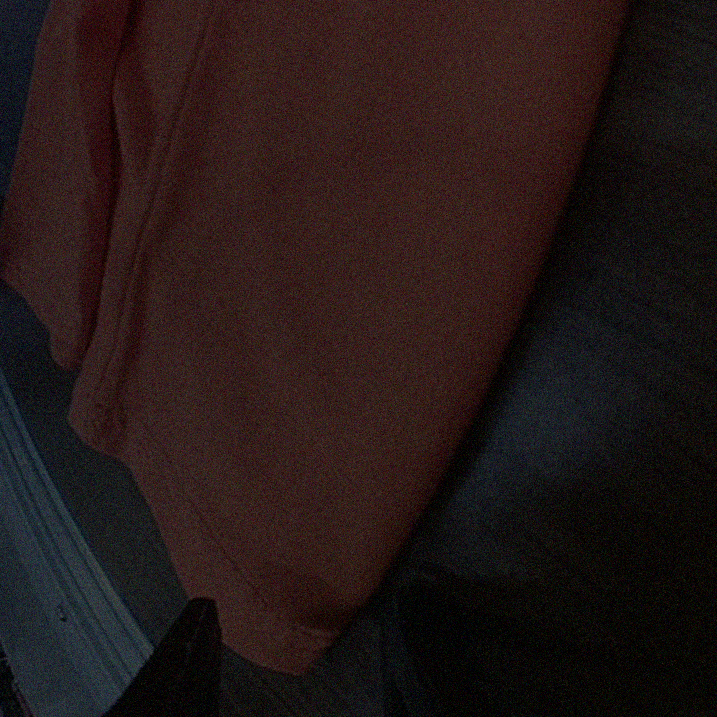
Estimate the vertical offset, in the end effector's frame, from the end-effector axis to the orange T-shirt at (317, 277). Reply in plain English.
Around 6 cm up, I think.
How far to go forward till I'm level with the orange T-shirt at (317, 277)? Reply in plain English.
Around 3 cm forward.
